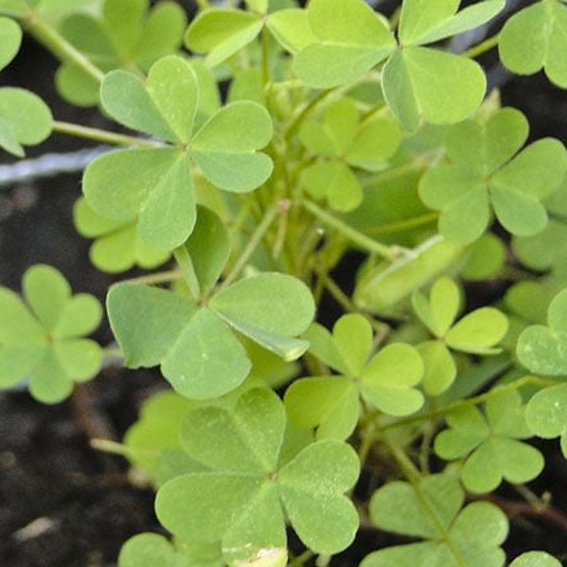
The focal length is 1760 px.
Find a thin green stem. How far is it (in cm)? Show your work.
Position in the image: (471, 401)
Edges: (383, 427), (553, 382)
Apparent span = √((553 − 383)² + (427 − 382)²) = 176 px
True span ≈ 1.8 cm
Depth = focal length × true span / apparent span = 1760 × 1.8 / 176 = 18.0 cm
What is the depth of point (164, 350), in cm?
17.5
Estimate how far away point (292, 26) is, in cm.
18.3
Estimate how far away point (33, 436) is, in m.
0.241
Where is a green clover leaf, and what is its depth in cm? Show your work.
Position in the image: (209, 330)
Edges: (116, 337), (313, 314)
Apparent span = √((313 − 116)² + (337 − 314)²) = 198 px
True span ≈ 2.0 cm
Depth = focal length × true span / apparent span = 1760 × 2.0 / 198 = 17.8 cm
